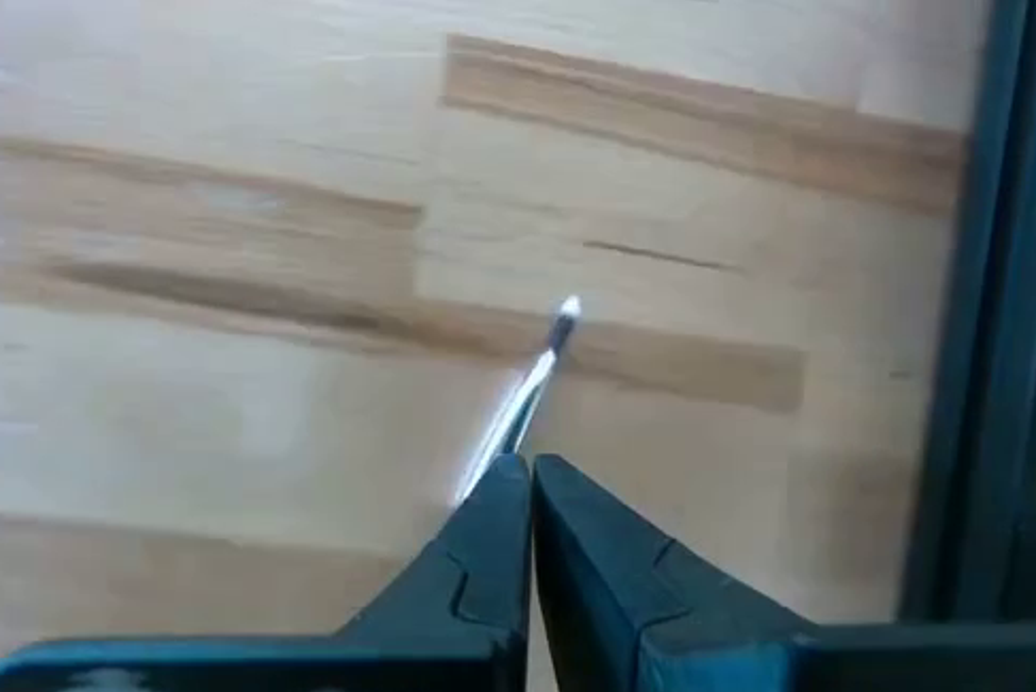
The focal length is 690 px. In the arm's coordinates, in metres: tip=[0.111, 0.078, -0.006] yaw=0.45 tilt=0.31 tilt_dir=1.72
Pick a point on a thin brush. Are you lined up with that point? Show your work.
Thin brush: at (530, 388)
Spot straight below the gripper: (528, 470)
Gap right in the picture ≈ 0.000 m
Gap up in the picture ≈ 0.014 m
Picture right, in the arm's axes = (cos(yaw), sin(yaw)) = (cos(0.45), sin(0.45)) = (0.900, 0.435)
Picture up, in the arm's axes = (-sin(yaw), cos(yaw)) = (-0.435, 0.900)
Move = gap right * picture right + gap up * picture up = 0.000 * (0.900, 0.435) + 0.014 * (-0.435, 0.900) = (-0.006, 0.013) m
Target = tip + move = (0.111, 0.078) + (-0.006, 0.013) = (0.105, 0.091) m
Length of the move = sqrt((-0.006)^2 + 0.013^2) = 0.014 m
Lined up (within 0.02 m)? 0.014 < 0.02, so yes
